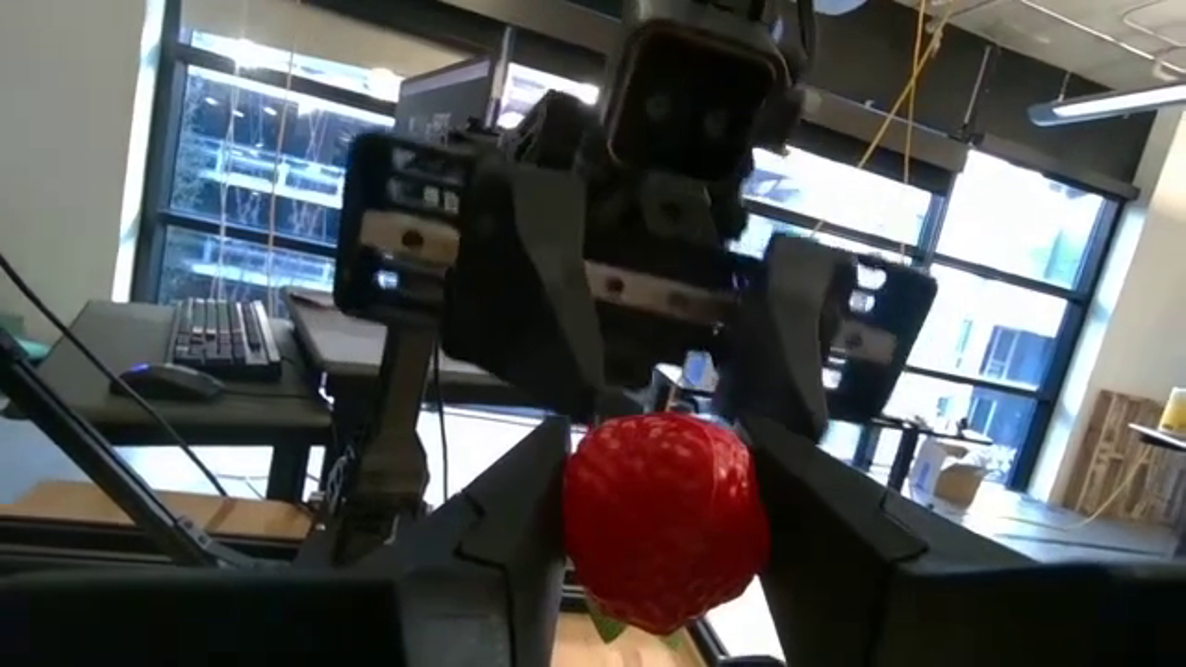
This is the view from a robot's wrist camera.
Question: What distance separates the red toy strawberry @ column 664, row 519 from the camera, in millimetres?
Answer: 81 millimetres.

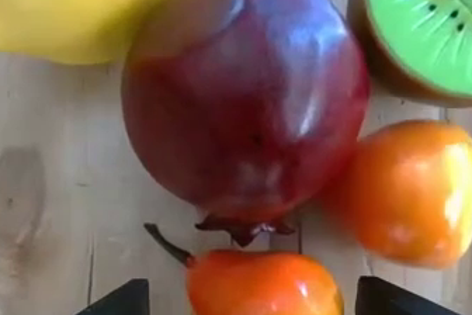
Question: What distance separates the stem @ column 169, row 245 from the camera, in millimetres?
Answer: 116 millimetres.

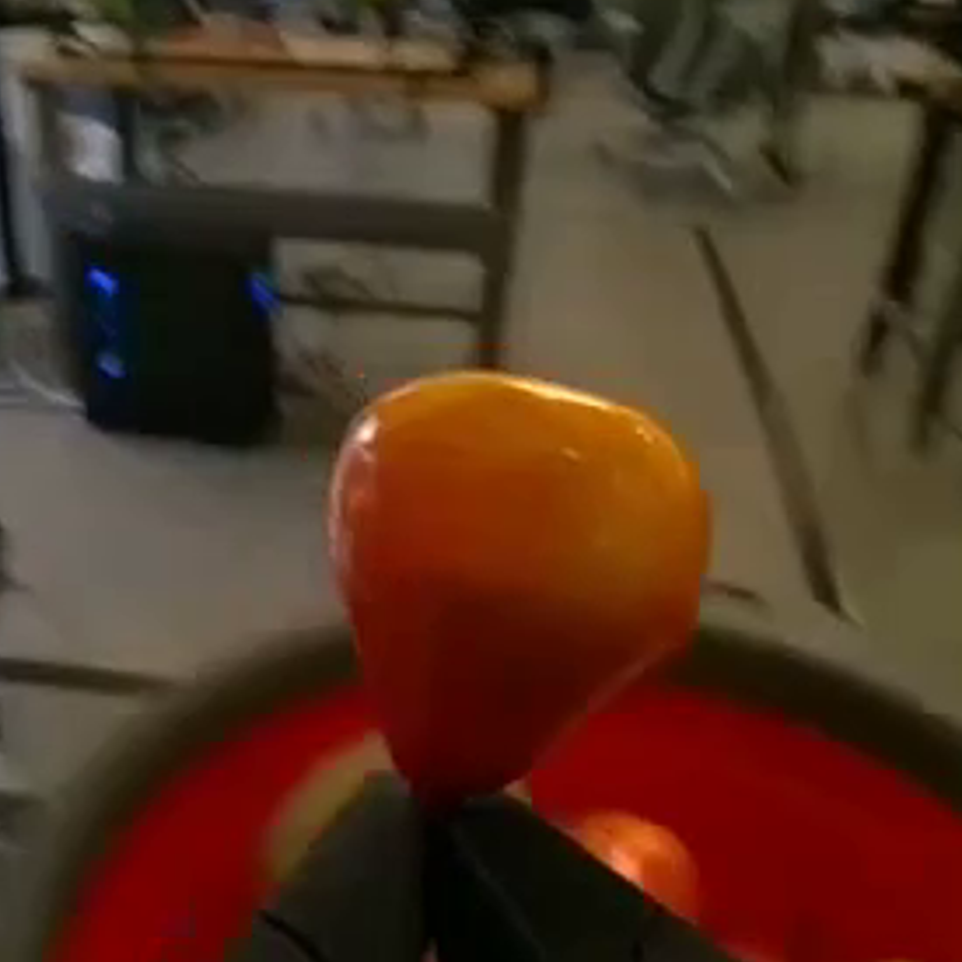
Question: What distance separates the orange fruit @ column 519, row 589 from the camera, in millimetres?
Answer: 89 millimetres.

